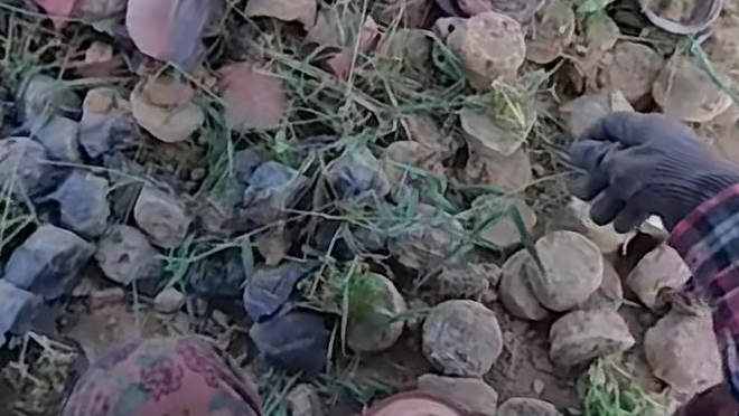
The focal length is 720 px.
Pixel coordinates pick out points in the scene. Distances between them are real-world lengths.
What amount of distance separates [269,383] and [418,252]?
0.201 metres

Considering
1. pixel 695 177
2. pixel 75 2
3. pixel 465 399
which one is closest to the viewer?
pixel 695 177

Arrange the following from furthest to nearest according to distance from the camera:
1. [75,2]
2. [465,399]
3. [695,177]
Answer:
1. [75,2]
2. [465,399]
3. [695,177]

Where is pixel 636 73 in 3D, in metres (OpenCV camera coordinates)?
(0.306, -0.155, 0.829)

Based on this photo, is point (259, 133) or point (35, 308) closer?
point (35, 308)

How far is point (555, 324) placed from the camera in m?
0.714

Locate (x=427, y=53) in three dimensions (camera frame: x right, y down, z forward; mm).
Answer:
(66, -178, 829)

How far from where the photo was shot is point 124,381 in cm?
38.1

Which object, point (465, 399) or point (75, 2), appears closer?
point (465, 399)

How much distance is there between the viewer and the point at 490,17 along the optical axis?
761 mm

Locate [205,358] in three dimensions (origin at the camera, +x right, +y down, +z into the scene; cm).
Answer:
(-9.2, 8.4, 40.4)

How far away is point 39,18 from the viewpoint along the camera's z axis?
79.3cm

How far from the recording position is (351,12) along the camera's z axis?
0.776 m

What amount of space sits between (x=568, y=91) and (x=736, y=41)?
205 mm

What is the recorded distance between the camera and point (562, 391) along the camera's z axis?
72.9 cm

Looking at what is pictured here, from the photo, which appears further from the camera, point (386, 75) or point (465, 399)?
point (386, 75)

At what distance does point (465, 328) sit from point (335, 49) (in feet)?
1.065

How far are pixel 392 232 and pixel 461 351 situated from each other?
138mm

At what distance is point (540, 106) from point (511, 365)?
300 mm

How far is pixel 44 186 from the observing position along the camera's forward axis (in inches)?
28.85

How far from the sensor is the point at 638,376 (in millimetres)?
740

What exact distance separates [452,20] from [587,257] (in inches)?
11.60

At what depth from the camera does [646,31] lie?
0.835 meters
